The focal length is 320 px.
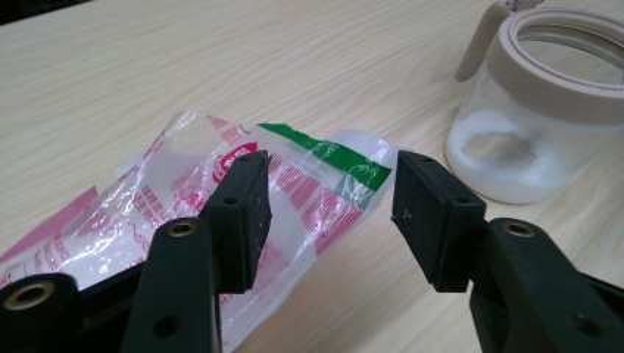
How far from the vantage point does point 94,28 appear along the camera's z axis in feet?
1.14

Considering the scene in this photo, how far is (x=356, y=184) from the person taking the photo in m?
0.14

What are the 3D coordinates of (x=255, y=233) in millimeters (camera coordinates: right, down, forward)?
(-15, 15, 85)

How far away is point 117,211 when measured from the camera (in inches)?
5.72

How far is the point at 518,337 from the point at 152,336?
6.0cm

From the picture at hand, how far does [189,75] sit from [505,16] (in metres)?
0.25

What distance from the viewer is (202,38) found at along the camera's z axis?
33.1cm

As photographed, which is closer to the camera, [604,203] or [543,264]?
[543,264]

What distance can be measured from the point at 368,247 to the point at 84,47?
13.62 inches

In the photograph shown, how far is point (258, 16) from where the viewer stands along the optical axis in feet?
1.17

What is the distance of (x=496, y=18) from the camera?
196 mm

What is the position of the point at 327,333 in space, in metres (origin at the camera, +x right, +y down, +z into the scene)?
(0.009, 0.082, 0.166)

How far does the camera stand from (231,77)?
0.29 meters

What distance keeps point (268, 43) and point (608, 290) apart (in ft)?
1.06

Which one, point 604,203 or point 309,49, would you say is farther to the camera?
point 309,49

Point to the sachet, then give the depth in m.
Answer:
[180,180], 0.160 m

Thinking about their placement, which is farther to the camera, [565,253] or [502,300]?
[565,253]

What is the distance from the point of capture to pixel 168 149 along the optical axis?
0.16 meters
